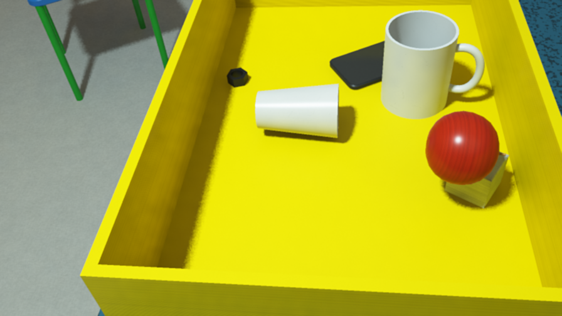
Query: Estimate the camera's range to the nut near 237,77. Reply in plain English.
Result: I'd estimate 29.8 inches.
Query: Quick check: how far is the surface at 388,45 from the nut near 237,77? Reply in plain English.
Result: Just about 8.6 inches.
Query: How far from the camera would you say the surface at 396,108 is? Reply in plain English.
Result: About 27.2 inches.
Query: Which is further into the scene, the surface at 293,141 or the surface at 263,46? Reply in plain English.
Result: The surface at 263,46 lies farther out.
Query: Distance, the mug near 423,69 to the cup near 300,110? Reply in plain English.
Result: roughly 5.9 inches
